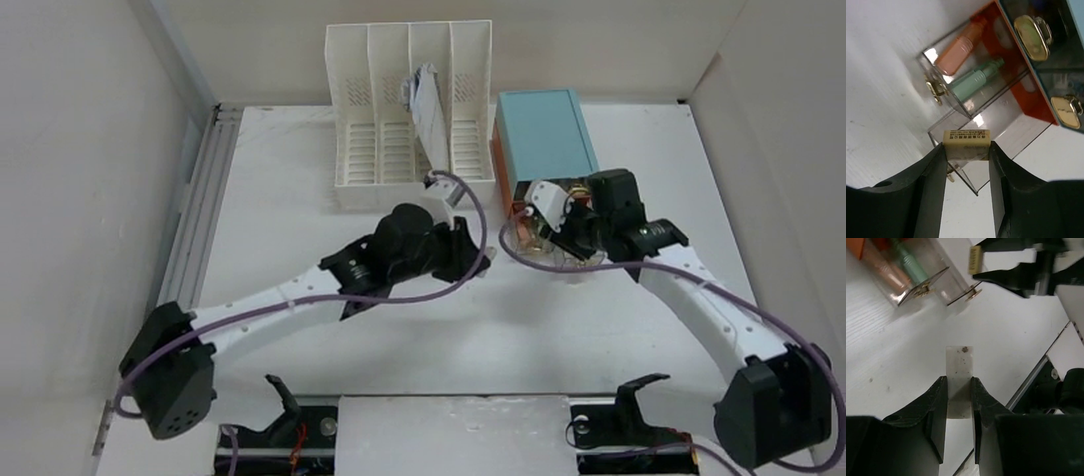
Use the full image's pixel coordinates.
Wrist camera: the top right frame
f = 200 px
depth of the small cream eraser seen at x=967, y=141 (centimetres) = 13.3
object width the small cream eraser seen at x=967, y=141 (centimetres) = 3.1
